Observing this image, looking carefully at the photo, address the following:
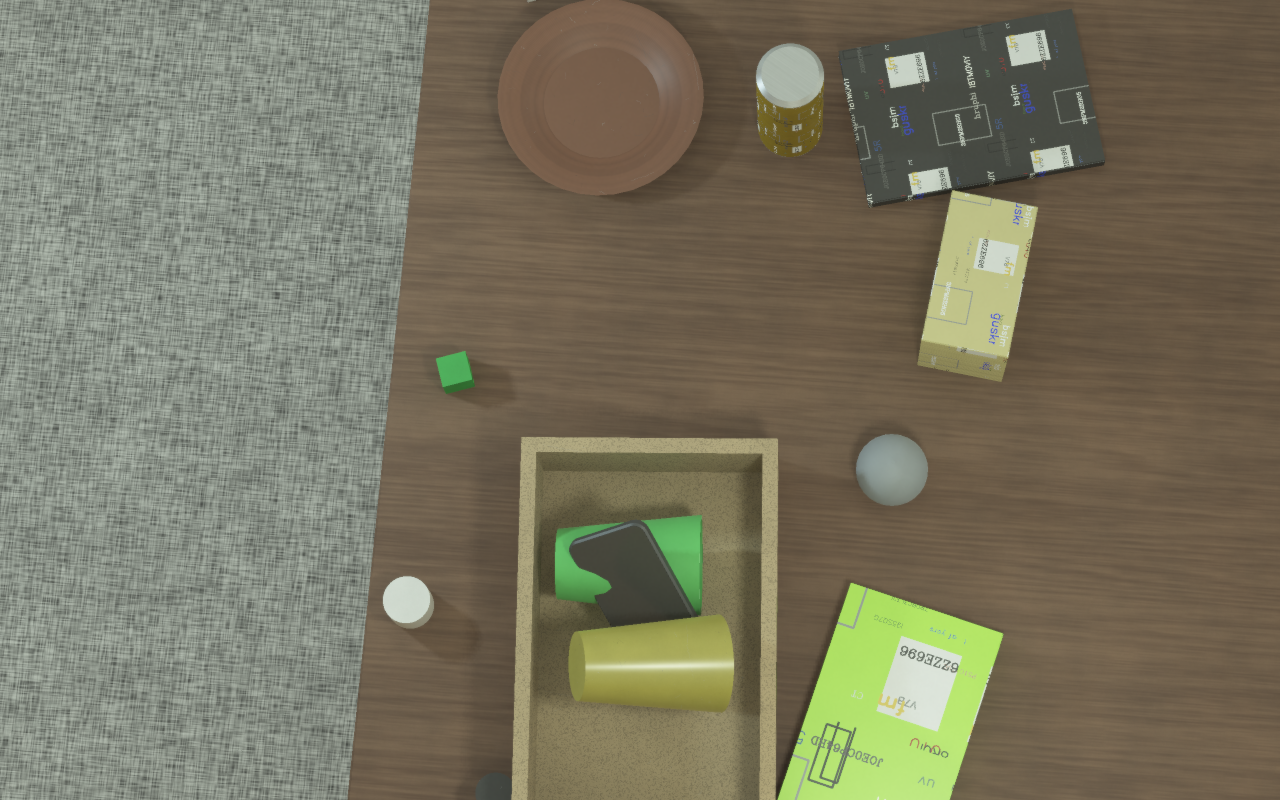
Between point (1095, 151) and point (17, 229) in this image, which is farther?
point (17, 229)

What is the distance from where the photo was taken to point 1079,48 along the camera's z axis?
99.43 inches

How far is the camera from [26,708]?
3.316m

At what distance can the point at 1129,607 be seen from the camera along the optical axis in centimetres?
243.0

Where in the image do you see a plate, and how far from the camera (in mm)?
[600,97], 2544 mm

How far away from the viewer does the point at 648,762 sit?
2.417m

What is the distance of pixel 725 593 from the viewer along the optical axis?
2.445 m

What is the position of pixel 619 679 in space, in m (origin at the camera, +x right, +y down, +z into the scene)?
(-0.015, 0.209, 2.305)

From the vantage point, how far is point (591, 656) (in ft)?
7.551

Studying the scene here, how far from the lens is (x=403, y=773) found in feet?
7.965

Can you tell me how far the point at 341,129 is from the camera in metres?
3.449

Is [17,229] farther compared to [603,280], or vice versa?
[17,229]

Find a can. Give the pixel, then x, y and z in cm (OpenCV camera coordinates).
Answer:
[790,99], at (11.7, -23.4, 239.9)

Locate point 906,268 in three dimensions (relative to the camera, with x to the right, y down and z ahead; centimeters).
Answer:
(21.6, -10.7, 250.2)

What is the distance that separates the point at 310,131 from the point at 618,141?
3.231 ft

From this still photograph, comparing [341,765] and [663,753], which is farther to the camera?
[341,765]

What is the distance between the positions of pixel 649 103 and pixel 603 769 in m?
0.549

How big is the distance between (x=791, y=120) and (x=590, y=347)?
24.8 centimetres

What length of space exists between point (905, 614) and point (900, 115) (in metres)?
0.415
